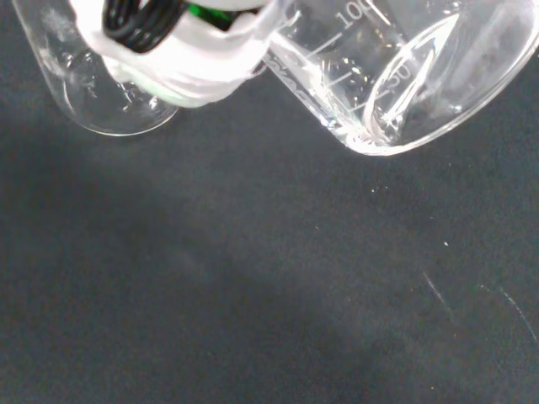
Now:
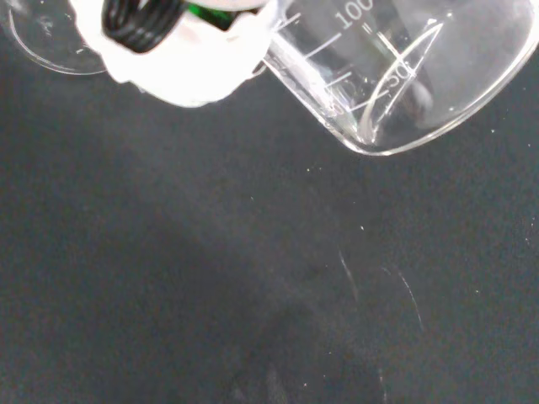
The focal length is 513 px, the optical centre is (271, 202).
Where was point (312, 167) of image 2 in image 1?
[377, 187]
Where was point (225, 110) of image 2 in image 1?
[276, 144]
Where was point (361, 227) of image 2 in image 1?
[445, 243]
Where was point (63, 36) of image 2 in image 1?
[108, 96]
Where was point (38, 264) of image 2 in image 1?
[106, 320]
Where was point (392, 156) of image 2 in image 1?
[465, 163]
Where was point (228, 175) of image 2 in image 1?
[287, 207]
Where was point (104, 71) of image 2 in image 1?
[154, 127]
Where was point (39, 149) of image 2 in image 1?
[100, 208]
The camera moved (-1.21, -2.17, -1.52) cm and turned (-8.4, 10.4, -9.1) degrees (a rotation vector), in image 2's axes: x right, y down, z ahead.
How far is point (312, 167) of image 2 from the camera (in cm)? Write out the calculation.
Match in image 1: (377, 187)
Lens distortion: small
Corrected for the turn = (377, 187) rotated by (8.4, -10.4, 9.1) degrees = (290, 122)
Disparity in y = 122 - 167 = -45 px
Pixels from centre = 122 - 202 = -80 px
Depth = (focal length * move down - pixels from centre * move ahead) / disparity = (513 * (-2.17) - (-80) * (-1.52)) / (-45) = (-1113.21 - 121.6) / (-45) = -1234.81 / (-45) = 27.4 cm
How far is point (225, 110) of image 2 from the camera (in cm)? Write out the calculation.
Match in image 1: (276, 144)
Lens distortion: small
Corrected for the turn = (276, 144) rotated by (8.4, -10.4, 9.1) degrees = (197, 59)
Disparity in y = 59 - 110 = -51 px
Pixels from centre = 59 - 202 = -143 px
Depth = (focal length * move down - pixels from centre * move ahead) / disparity = (513 * (-2.17) - (-143) * (-1.52)) / (-51) = (-1113.21 - 217.36) / (-51) = -1330.57 / (-51) = 26.1 cm
